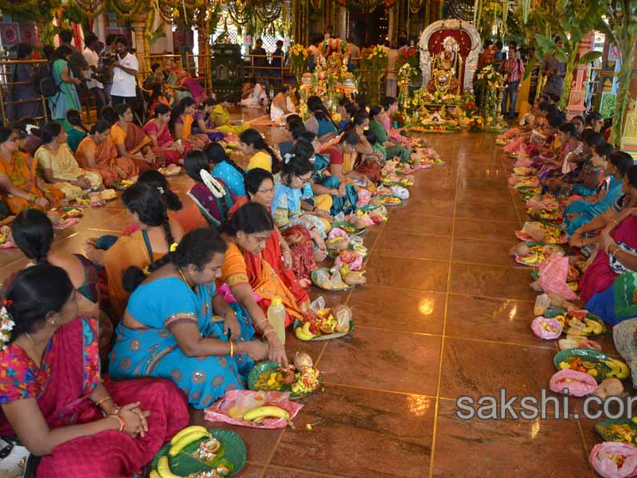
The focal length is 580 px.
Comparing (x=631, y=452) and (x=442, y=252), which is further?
(x=442, y=252)

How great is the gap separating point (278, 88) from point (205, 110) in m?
6.09

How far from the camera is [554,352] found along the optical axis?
3276mm

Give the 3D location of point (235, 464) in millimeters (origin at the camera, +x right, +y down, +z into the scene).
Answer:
(-342, 930, 2393)

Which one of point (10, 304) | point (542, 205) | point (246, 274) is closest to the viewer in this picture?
point (10, 304)

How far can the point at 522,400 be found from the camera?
2.86m

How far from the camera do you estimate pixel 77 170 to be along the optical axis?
20.8ft

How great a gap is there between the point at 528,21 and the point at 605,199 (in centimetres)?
829

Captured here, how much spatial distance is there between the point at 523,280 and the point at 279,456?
2.55 metres

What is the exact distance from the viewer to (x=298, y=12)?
16677 mm

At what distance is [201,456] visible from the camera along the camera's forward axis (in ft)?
7.91

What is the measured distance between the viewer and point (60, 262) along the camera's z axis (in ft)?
9.00

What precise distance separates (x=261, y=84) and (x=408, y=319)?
509 inches

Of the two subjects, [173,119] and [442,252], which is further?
[173,119]

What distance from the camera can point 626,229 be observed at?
150 inches

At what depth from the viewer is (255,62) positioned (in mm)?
16145

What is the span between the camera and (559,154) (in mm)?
7142

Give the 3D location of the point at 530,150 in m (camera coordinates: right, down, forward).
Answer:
(3.06, -1.28, 8.20)

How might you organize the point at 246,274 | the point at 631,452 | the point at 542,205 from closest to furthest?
the point at 631,452, the point at 246,274, the point at 542,205

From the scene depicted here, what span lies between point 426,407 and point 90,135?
5528 millimetres

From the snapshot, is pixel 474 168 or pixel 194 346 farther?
pixel 474 168

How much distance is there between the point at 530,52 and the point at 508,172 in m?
8.18

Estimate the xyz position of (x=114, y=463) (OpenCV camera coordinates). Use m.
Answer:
(-0.76, 0.84, 2.19)
